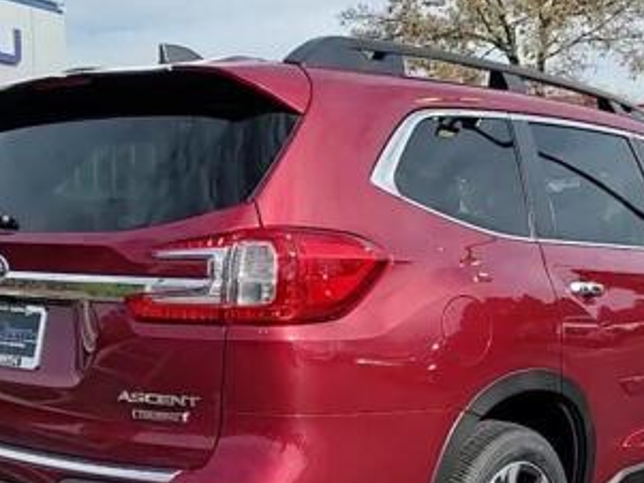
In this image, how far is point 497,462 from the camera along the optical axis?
10.6 feet

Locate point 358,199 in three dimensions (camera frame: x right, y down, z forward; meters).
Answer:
(0.10, -0.11, 3.00)

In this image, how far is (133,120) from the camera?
322 cm

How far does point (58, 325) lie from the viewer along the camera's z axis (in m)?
3.05

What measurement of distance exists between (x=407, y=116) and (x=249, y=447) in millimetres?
1087

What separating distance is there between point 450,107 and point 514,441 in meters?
1.01

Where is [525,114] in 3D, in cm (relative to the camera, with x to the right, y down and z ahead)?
(67, -42, 382)

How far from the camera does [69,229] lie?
309cm

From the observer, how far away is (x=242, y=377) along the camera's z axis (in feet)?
9.07

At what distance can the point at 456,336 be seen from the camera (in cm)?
311

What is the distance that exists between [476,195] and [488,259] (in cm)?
22

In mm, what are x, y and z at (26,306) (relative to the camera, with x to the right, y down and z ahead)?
(-801, 179, 3149)

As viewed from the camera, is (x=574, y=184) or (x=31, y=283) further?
(x=574, y=184)

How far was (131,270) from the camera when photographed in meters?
2.90

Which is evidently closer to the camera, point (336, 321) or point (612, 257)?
point (336, 321)

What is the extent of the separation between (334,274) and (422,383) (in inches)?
16.0

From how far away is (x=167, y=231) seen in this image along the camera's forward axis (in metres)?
2.89

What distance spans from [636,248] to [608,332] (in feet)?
1.57

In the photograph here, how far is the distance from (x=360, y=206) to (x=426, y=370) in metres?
0.47

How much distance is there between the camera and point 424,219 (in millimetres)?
3152

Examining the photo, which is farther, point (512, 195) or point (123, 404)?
point (512, 195)
